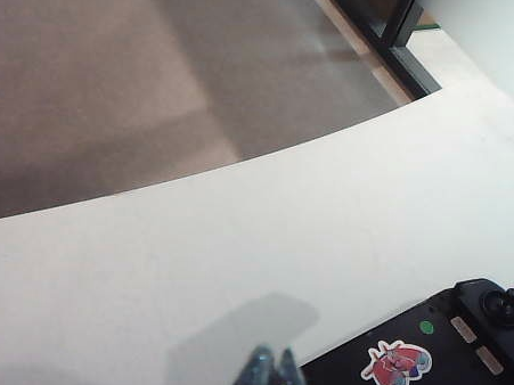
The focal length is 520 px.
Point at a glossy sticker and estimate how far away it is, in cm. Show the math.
Location: (399, 363)
Edge pixels: (370, 359), (421, 375)
Span in pixels = √((421 − 370)² + (375 − 359)²) = 53 px
Physical span ≈ 3.5 cm
Depth = focal length × physical span ÷ span in pixels = 520 × 3.5 ÷ 53 = 34.3 cm
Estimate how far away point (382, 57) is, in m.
1.94
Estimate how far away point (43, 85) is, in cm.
140.1
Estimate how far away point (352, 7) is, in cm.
202.0
